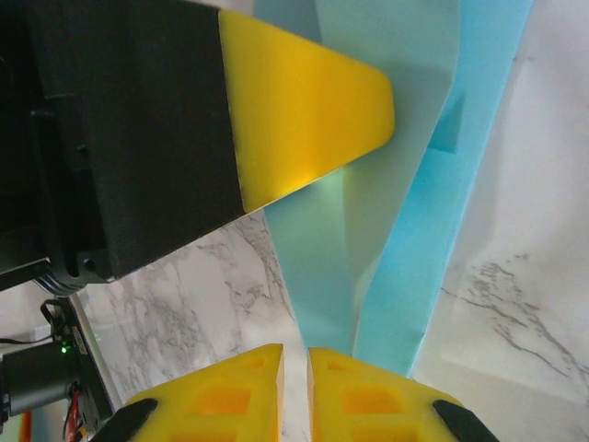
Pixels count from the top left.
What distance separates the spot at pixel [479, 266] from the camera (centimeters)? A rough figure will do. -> 8 centimeters
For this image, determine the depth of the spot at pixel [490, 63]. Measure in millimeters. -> 76 millimeters
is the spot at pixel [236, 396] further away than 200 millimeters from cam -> No
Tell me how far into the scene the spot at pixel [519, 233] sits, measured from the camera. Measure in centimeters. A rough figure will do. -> 8 centimeters
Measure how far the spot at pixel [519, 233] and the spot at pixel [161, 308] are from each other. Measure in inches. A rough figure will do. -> 8 inches
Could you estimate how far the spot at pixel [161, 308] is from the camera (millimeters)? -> 223 millimeters
